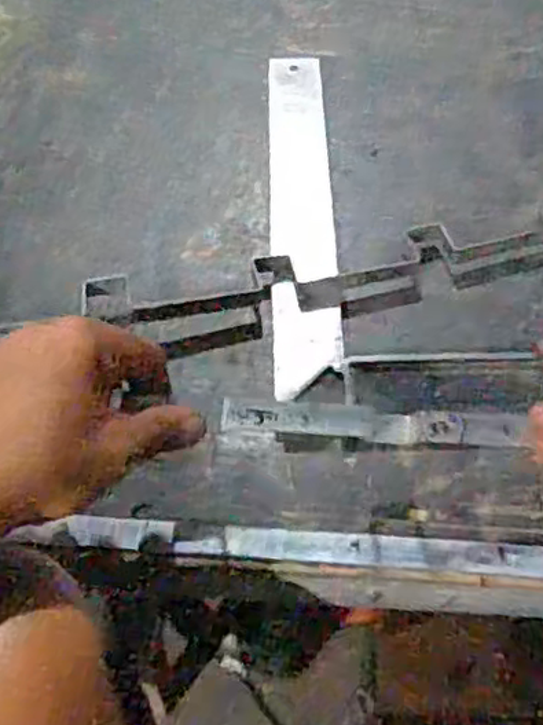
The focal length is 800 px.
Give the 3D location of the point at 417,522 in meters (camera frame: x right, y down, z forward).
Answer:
(0.080, 0.085, 0.452)

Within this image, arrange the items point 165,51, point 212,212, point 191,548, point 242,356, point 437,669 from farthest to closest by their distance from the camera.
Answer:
point 437,669 > point 165,51 > point 212,212 > point 242,356 > point 191,548

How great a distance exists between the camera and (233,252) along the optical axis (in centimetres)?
54.4

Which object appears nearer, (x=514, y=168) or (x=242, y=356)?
(x=242, y=356)

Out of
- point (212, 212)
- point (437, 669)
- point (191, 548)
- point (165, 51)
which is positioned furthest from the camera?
point (437, 669)

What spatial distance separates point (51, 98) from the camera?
63.2 cm

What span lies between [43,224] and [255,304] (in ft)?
0.54

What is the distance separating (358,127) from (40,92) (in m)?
0.26

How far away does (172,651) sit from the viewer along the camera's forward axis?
3.551ft

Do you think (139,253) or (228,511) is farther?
(139,253)

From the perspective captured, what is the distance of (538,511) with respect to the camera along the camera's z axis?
45.3 cm

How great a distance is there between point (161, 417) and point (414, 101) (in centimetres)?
37.6

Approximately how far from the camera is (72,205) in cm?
56.7

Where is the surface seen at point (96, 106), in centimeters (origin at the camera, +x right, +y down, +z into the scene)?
(-14.0, -20.5, 62.4)

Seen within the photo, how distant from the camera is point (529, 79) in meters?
0.64

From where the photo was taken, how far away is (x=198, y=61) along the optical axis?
2.155 feet

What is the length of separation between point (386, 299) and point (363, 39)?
0.28 metres

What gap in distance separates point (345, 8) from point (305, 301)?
0.33 m

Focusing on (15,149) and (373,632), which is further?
(373,632)

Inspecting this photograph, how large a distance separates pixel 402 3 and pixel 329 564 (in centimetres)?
50.8

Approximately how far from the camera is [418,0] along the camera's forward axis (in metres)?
0.70

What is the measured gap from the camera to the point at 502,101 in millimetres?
628

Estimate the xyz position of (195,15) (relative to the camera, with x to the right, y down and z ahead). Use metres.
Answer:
(-0.069, -0.313, 0.691)
